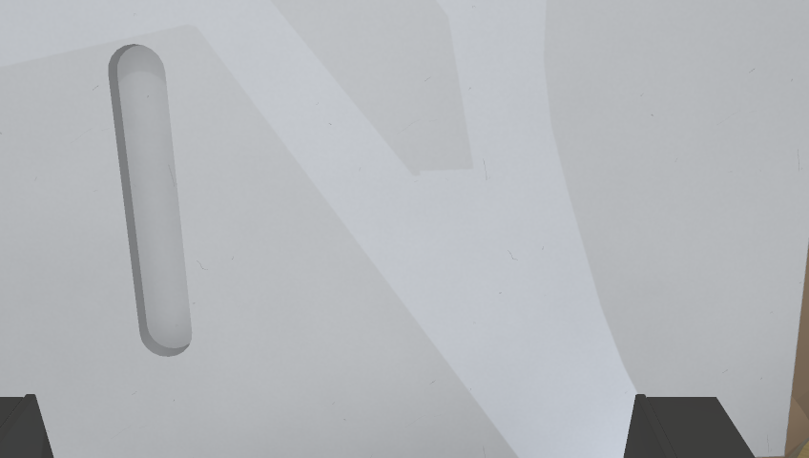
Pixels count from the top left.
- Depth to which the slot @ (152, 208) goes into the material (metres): 0.005
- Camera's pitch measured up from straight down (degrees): 13
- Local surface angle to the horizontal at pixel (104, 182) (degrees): 0
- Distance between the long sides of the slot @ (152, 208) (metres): 0.011
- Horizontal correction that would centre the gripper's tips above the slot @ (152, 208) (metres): 0.052
